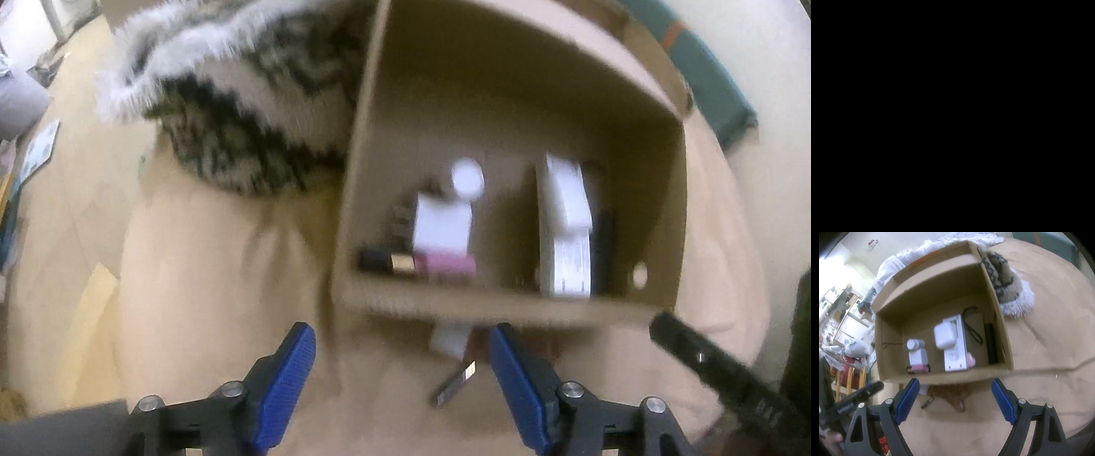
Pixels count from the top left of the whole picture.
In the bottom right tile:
Could you tell me the width of the white charger block at <943, 335>? Answer: 4.2 centimeters.
The black bar at <991, 344> to the black strap at <971, 330>, how far? Answer: 5.5 centimeters.
How far away from the viewer does the small metallic stick at <927, 401> sit? Answer: 22.6 centimeters.
Tell which is farther away: the pink lipstick at <919, 367> or the black bar at <991, 344>. Answer: The pink lipstick.
distance camera the white plug adapter at <917, 356> Answer: 25.0 centimeters.
